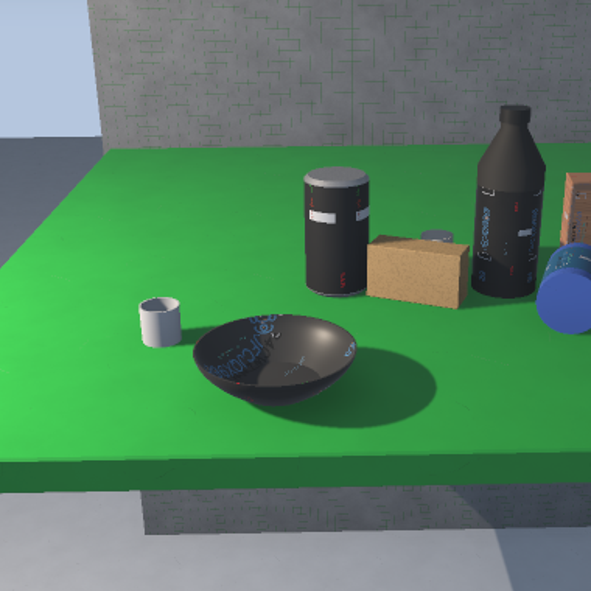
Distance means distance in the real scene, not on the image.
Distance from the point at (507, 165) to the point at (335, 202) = 17 cm
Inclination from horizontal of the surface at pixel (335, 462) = 87 deg
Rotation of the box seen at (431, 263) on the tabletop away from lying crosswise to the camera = 25 deg
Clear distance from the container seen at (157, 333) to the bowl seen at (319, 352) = 6 cm
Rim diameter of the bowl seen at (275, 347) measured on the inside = 13 cm
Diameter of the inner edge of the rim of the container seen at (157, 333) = 3 cm
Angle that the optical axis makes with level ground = 23 deg
